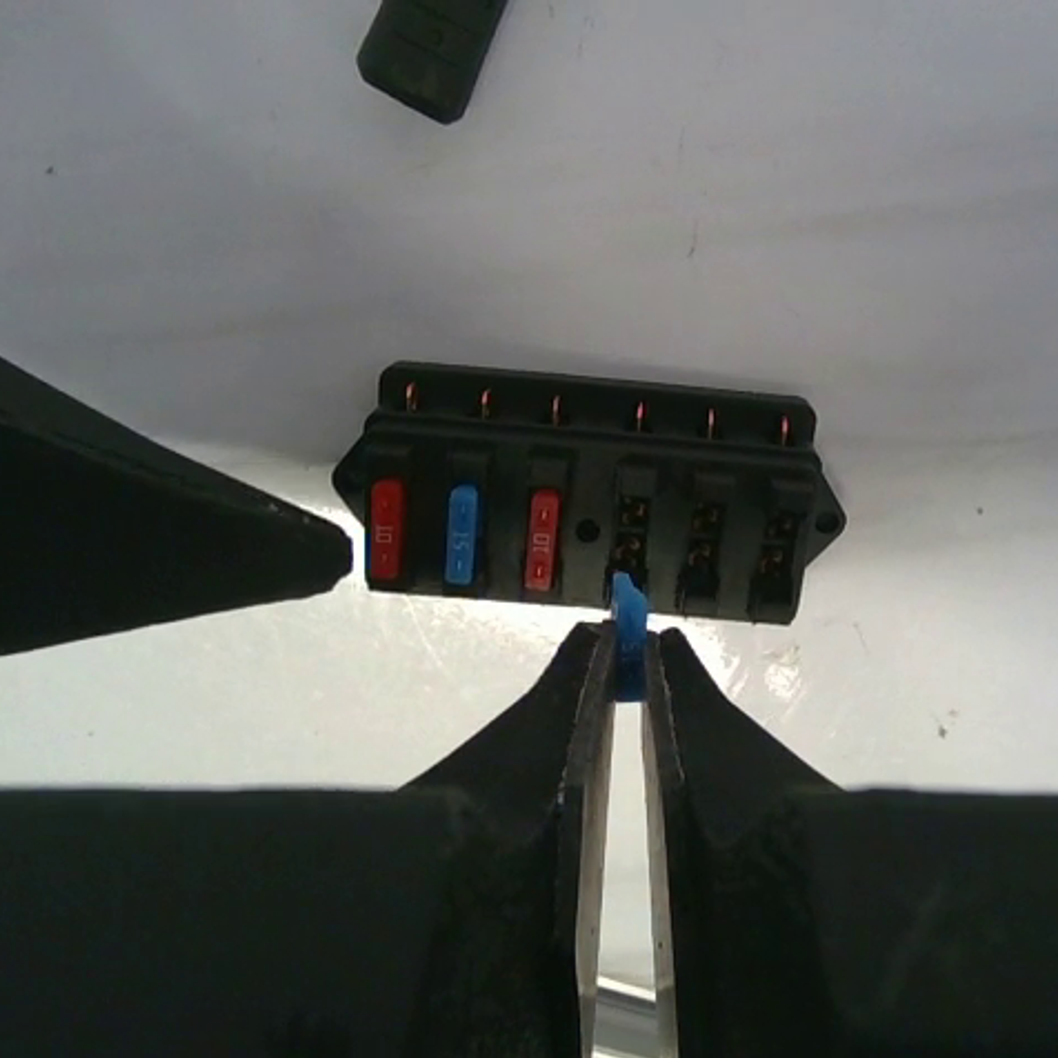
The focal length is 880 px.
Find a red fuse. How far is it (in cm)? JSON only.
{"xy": [541, 550], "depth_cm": 16.9}
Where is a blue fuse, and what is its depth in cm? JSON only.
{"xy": [463, 532], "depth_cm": 16.7}
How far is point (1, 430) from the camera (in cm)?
12.6
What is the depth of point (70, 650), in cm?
21.6
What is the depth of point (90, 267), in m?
0.18
